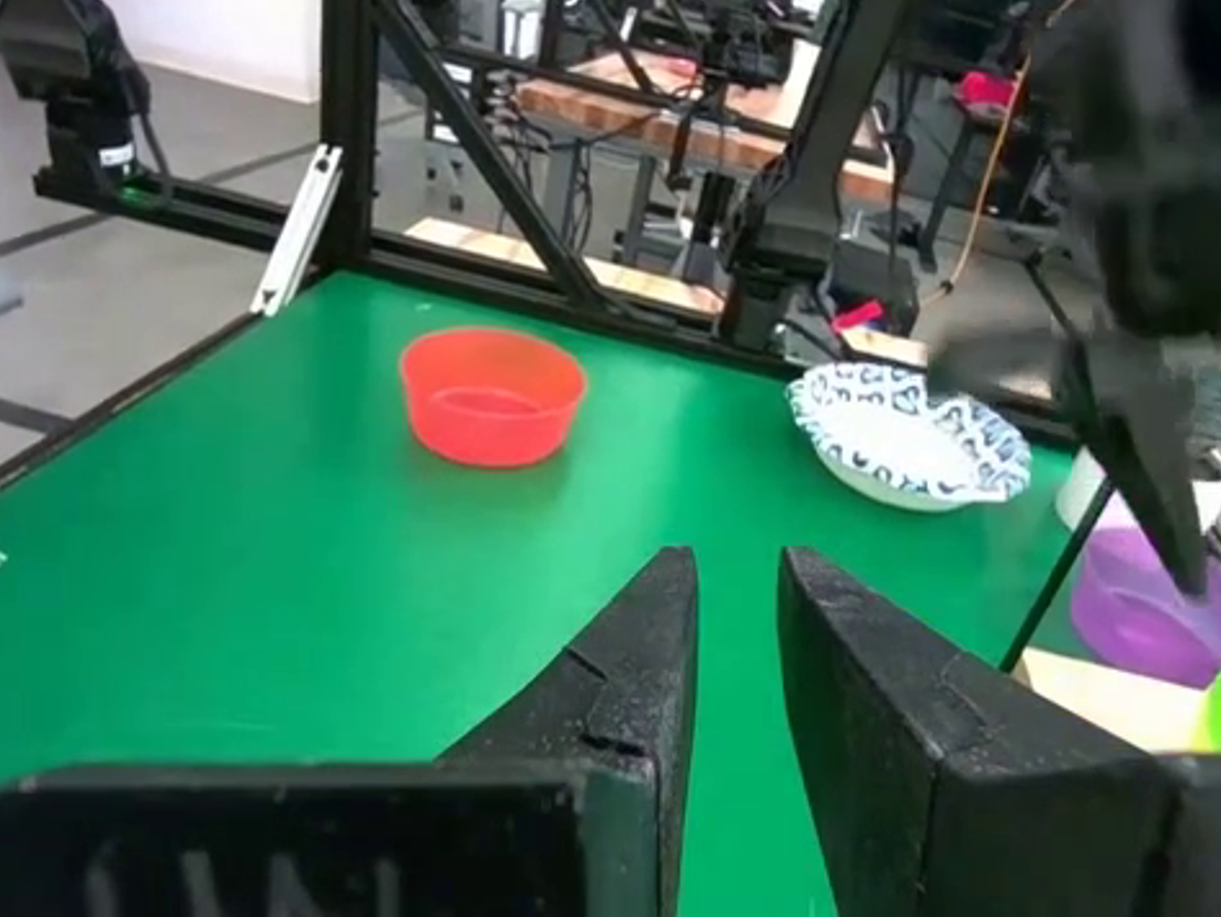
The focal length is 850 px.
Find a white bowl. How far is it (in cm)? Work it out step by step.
Location: (928, 454)
Endpoints: (792, 387), (1018, 494)
Apparent span = √((1018 - 792)² + (494 - 387)²) = 250 px
Real span ≈ 16.4 cm
Depth = focal length × real span / apparent span = 850 × 16.4 / 250 = 55.8 cm
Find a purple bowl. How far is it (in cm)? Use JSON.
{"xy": [1170, 637], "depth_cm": 48.5}
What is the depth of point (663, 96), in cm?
146.6
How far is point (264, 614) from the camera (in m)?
0.369
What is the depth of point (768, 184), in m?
0.633
